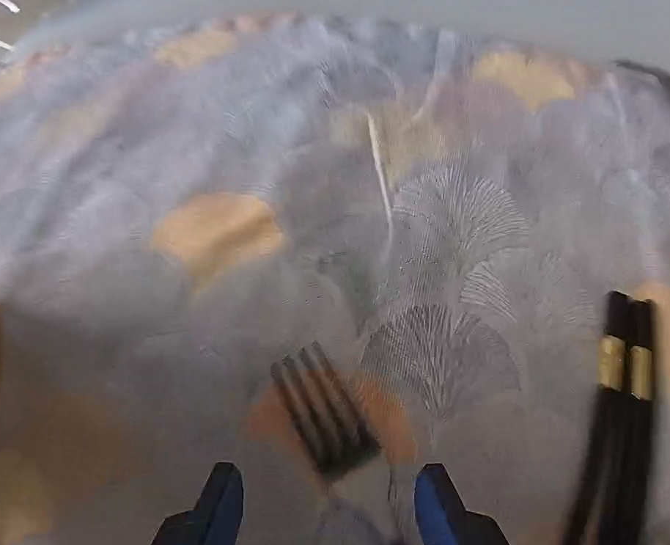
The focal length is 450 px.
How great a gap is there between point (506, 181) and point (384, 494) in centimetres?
14.2

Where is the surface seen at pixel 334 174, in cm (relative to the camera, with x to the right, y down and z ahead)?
(0.0, -4.4, 19.7)

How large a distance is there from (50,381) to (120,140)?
0.135 meters

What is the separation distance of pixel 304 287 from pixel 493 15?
249 mm

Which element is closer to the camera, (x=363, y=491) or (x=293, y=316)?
(x=363, y=491)

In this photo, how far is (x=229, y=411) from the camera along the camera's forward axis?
0.153 metres

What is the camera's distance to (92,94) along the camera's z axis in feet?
0.822

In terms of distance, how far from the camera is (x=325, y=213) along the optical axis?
18.8 centimetres

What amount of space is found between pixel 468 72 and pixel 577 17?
15.9 cm

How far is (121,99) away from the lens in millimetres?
242

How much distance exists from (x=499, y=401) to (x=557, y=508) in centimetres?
4.5

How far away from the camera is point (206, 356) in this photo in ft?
0.536

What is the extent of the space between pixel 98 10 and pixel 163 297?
352 millimetres

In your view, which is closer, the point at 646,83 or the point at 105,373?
the point at 105,373

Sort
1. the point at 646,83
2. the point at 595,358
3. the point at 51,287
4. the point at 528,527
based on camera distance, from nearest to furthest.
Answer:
the point at 528,527 → the point at 595,358 → the point at 51,287 → the point at 646,83

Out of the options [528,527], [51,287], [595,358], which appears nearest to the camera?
[528,527]

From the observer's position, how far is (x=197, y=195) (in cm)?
19.9

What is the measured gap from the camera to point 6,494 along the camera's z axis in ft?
0.463

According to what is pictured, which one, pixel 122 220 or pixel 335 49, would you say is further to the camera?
pixel 335 49

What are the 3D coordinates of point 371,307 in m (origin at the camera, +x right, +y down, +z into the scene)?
(0.014, 0.013, 0.168)

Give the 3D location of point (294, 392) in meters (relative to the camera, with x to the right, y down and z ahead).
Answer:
(-0.014, 0.042, 0.155)

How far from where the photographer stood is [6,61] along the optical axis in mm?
316

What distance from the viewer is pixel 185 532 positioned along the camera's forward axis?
77 millimetres
